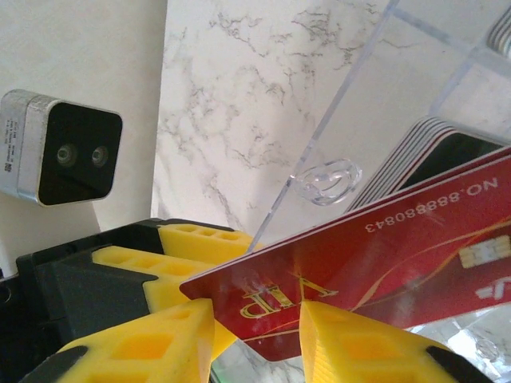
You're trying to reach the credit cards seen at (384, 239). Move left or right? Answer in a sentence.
To grasp the credit cards seen at (384, 239), the jaws have to slide right.

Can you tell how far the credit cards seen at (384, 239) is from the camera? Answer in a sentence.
Relative to the camera, the credit cards seen at (384, 239) sit at a depth of 7.7 centimeters.

